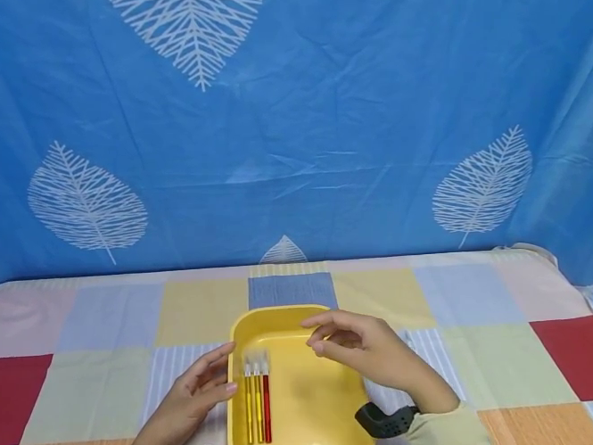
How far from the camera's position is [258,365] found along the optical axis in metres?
0.57

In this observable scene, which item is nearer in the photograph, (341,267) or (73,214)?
(73,214)

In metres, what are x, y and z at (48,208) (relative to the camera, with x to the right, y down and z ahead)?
(-0.368, -0.023, 0.611)

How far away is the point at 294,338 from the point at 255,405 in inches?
4.47

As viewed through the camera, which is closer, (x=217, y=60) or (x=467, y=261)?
(x=217, y=60)

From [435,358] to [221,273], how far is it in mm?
374

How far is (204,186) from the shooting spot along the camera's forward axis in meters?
0.63

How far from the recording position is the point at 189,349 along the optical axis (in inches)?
23.60

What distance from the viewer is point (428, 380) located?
404 mm

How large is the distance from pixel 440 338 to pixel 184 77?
1.749ft

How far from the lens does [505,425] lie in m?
0.52

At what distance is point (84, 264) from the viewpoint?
70.5 centimetres

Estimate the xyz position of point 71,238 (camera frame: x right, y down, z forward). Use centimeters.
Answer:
(-36.0, 2.9, 65.9)

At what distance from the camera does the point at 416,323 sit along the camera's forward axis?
0.65 meters

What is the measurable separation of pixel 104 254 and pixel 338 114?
457mm

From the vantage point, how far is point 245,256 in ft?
2.44

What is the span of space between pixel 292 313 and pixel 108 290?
32.7cm

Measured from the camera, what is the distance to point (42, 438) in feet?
1.61

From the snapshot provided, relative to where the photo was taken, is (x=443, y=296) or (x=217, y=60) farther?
(x=443, y=296)

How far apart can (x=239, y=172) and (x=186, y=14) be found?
23.0 centimetres

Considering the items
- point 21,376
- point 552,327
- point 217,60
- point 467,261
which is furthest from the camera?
point 467,261

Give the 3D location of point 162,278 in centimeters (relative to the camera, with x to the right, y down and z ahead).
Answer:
(-23.1, 10.8, 71.0)

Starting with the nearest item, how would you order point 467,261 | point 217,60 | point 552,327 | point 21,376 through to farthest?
point 217,60 → point 21,376 → point 552,327 → point 467,261
